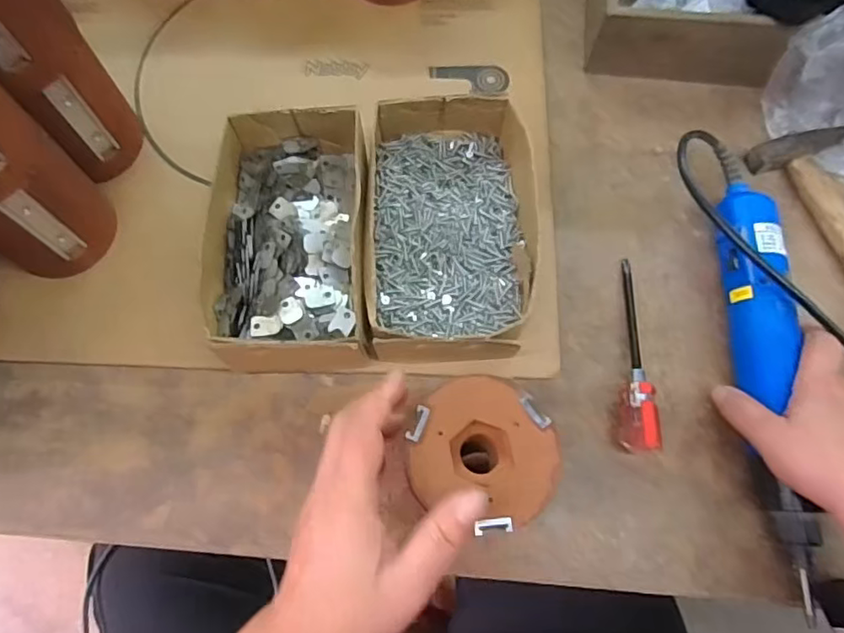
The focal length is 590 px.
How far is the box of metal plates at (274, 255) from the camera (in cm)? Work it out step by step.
Opposite edges: (281, 111), (286, 372)
Real span across the line of sight ≈ 18.3 cm
Span in the image = √((286 - 281)² + (372 - 111)²) = 261 px
Distance from the camera = focal length × real span / span in the image = 590 × 18.3 / 261 = 41.4 cm
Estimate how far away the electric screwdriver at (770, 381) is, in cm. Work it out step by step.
Opposite edges: (750, 185), (805, 610)
Real span across the line of sight ≈ 27.1 cm
Span in the image = √((805 - 750)² + (610 - 185)²) = 429 px
Distance from the camera = focal length × real span / span in the image = 590 × 27.1 / 429 = 37.3 cm
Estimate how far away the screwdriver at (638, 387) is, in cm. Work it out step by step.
Opposite edges: (629, 261), (629, 451)
Real span across the line of sight ≈ 12.9 cm
Span in the image = 451 - 261 = 190 px
Distance from the camera = focal length × real span / span in the image = 590 × 12.9 / 190 = 40.1 cm
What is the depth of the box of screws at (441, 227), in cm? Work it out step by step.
Opposite edges: (450, 97), (450, 359)
Real span across the line of sight ≈ 18.2 cm
Span in the image = 359 - 97 = 262 px
Distance from the camera = focal length × real span / span in the image = 590 × 18.2 / 262 = 41.0 cm
